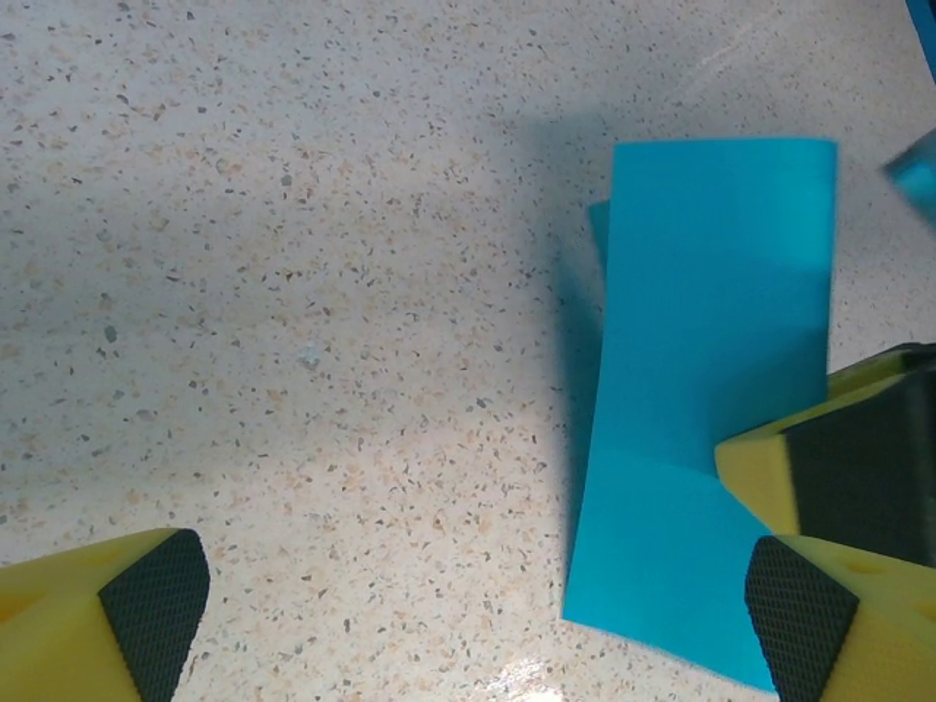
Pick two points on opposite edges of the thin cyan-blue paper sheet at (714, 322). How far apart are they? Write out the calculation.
True size ≈ 19.0 cm
Endpoints: (677, 656), (735, 139)
Apparent size = sqrt((735 - 677)^2 + (656 - 139)^2) = 520 px
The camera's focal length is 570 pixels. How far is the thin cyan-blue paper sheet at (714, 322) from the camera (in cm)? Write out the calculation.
Depth = focal length * true size / apparent size = 570 * 19.0 / 520 = 20.8 cm
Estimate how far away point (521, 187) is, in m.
0.277
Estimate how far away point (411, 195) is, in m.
0.247
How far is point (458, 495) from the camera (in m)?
0.225
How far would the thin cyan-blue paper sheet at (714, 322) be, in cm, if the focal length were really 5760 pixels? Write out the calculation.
Depth = focal length * true size / apparent size = 5760 * 19.0 / 520 = 210.5 cm
